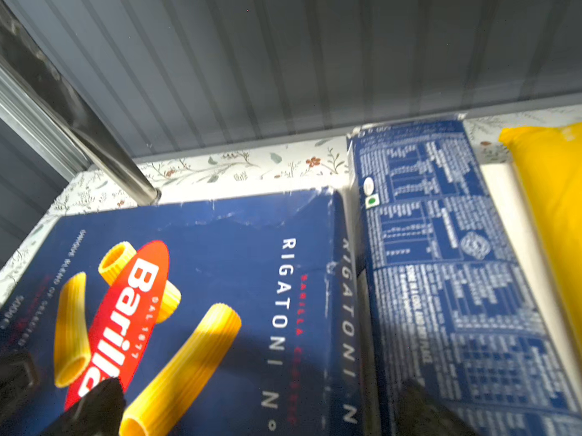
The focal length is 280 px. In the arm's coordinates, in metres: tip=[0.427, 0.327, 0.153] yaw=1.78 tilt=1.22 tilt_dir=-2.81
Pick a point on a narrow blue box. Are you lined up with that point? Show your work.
Narrow blue box: at (436, 251)
Where the gripper would land if lowered straight down: (263, 396)
Offset right in the picture ≈ 0.082 m
Offset up in the picture ≈ 0.064 m
Picture right, in the arm's axes = (cos(yaw), sin(yaw)) = (cos(1.78), sin(1.78)) = (-0.208, 0.978)
Picture up, in the arm's axes = (-sin(yaw), cos(yaw)) = (-0.978, -0.208)
Move = offset right × picture right + offset up × picture up = 0.082 × (-0.208, 0.978) + 0.064 × (-0.978, -0.208) = (-0.080, 0.067) m
Target = tip + move = (0.427, 0.327) + (-0.080, 0.067) = (0.347, 0.394) m
Length of the move = √((-0.080)² + 0.067²) = 0.104 m
Lined up (within 0.02 m)? 0.104 ≥ 0.02, so no
